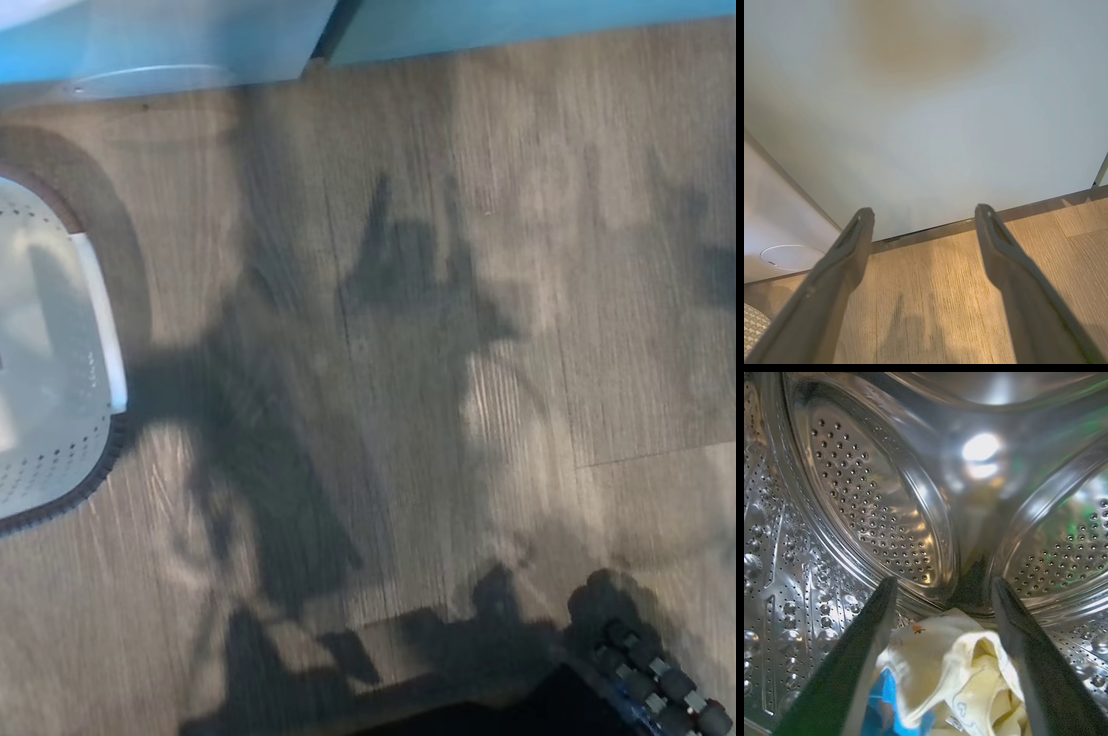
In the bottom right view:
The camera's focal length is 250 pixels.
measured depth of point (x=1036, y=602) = 34.7 cm
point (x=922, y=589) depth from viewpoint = 36.7 cm
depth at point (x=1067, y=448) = 24.2 cm
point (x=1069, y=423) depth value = 22.6 cm
